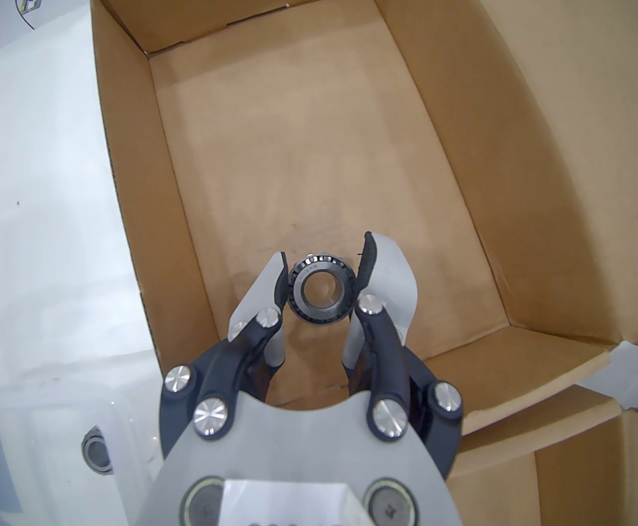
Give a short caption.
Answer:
Gripper holding a bearing over a cardboard box
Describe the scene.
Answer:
A gripper with two fingers holds a round metal bearing above an open, otherwise empty cardboard box. A white surface lies to the left, with a translucent plastic container and another round metal part at the lower left. More cardboard is visible at the lower right.
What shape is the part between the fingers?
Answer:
A round ring
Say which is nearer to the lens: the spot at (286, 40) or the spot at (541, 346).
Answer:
The spot at (541, 346).
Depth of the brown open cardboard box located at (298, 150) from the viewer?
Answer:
Around 17.6cm.
